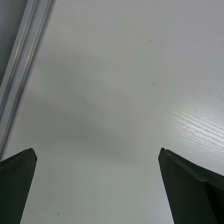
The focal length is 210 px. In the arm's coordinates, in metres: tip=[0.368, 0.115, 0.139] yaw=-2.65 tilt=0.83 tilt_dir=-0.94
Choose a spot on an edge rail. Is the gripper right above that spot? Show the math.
Edge rail: pixel (13, 90)
Going straight down, the gripper lands at: (114, 136)
Gap right in the image ≈ -0.156 m
Gap up in the image ≈ 0.068 m
Image right, in the arm's axes = (cos(yaw), sin(yaw)) = (cos(-2.65), sin(-2.65)) = (-0.882, -0.472)
Image up, in the arm's axes = (-sin(yaw), cos(yaw)) = (0.472, -0.882)
Move = gap right × image right + gap up × image up = -0.156 × (-0.882, -0.472) + 0.068 × (0.472, -0.882) = (0.170, 0.014) m
Target = tip + move = (0.368, 0.115) + (0.170, 0.014) = (0.538, 0.129) m
Distance to move = √(0.170² + 0.014²) = 0.171 m
Lined up (within 0.02 m)? 0.171 ≥ 0.02, so no
